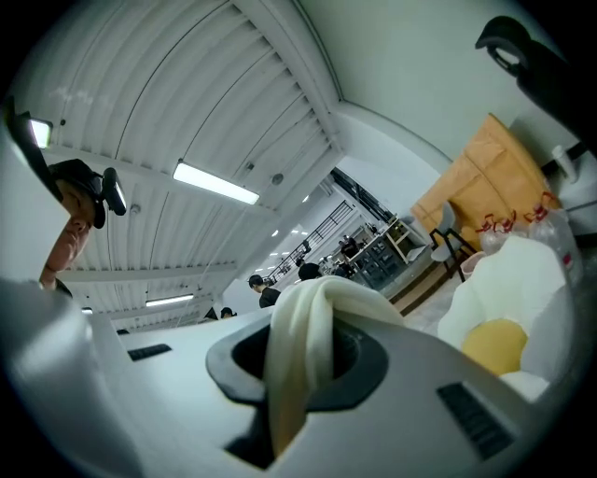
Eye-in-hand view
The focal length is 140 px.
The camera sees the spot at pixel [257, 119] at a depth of 1.146 metres.
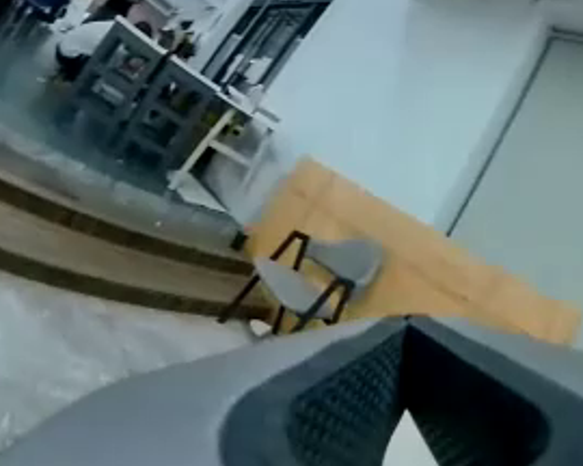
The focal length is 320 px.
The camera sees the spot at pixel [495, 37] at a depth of 1.274 metres.
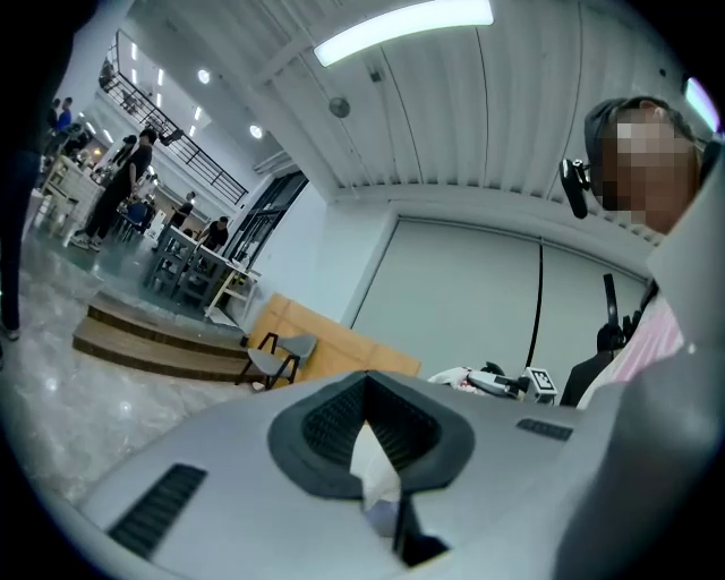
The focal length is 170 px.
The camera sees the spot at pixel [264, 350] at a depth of 1.454 metres.
